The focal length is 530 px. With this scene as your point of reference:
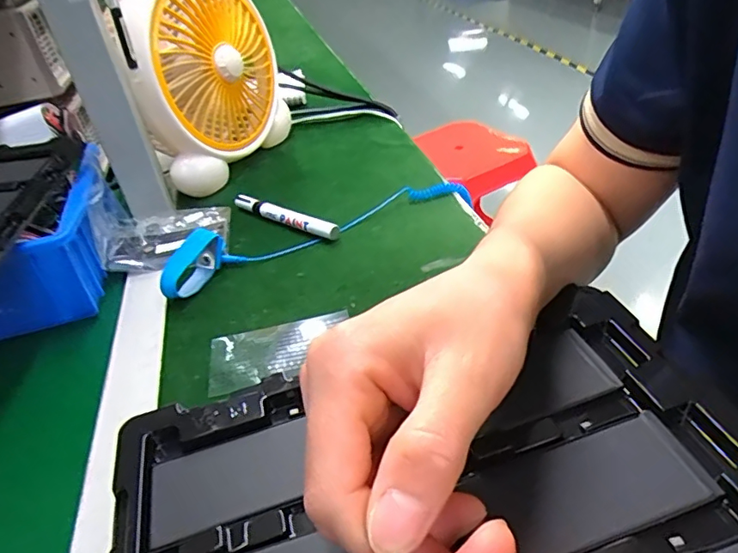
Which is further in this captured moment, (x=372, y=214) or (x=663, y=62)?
(x=372, y=214)

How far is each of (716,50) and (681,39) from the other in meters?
0.017

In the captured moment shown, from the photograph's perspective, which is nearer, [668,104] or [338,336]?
[338,336]

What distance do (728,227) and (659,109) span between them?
88 millimetres

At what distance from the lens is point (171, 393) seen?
1.223 feet

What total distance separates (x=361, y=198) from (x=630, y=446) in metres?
0.392

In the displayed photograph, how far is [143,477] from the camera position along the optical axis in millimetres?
248

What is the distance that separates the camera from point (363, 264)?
467 millimetres

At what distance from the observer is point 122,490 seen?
9.66 inches

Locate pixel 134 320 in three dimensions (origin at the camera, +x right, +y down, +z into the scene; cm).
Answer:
(-19.6, 3.7, 44.0)

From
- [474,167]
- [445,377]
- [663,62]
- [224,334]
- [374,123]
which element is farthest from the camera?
[474,167]

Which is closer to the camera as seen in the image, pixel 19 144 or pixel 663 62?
pixel 663 62

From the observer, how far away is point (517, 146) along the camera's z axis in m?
1.285

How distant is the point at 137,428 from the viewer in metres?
0.266

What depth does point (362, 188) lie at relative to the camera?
0.588 m

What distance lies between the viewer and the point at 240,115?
26.84 inches

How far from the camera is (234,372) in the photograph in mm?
380

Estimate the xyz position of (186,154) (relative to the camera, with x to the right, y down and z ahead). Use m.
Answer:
(-0.205, -0.138, 0.594)

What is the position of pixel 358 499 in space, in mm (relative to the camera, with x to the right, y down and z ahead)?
(-3, 62, 147)

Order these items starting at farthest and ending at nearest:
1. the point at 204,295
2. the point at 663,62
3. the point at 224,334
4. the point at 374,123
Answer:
the point at 374,123
the point at 204,295
the point at 224,334
the point at 663,62

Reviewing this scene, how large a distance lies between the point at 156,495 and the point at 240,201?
371 mm

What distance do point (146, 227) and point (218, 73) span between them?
18.7cm

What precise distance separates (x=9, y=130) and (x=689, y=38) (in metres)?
0.540
